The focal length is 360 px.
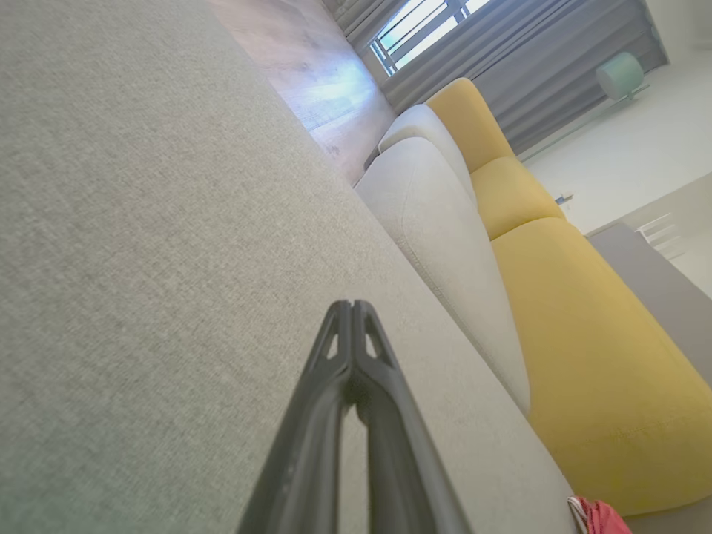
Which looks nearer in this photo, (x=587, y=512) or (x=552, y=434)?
(x=587, y=512)

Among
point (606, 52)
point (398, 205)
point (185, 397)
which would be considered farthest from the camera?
point (606, 52)

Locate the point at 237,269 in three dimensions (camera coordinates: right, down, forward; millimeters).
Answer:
(-64, 1, 193)

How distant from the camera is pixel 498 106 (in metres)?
3.36

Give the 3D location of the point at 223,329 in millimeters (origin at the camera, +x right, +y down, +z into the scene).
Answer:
(-63, 30, 169)

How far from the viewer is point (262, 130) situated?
297 millimetres

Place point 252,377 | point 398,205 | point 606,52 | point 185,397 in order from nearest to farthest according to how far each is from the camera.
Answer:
point 185,397 → point 252,377 → point 398,205 → point 606,52

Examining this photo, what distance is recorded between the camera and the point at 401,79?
3.42 metres

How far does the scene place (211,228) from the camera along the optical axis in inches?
7.61

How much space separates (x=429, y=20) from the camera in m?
3.29

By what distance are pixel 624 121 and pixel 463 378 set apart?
309.6 cm

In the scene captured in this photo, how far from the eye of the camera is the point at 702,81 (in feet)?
7.72

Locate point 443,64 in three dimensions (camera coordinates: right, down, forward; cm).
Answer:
(78.4, -181.1, 330.0)

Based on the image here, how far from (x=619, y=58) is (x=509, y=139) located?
0.99m

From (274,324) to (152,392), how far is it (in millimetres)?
72

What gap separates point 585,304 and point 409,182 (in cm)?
62.0

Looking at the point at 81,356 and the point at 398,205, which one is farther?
the point at 398,205

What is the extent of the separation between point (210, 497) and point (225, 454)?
0.053 feet

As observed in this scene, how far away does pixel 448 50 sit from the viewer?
3.25 meters

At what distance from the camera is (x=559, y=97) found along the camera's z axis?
3.24 m

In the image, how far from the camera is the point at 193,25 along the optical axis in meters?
0.31

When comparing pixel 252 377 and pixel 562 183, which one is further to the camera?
pixel 562 183

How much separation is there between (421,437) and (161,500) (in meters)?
0.11
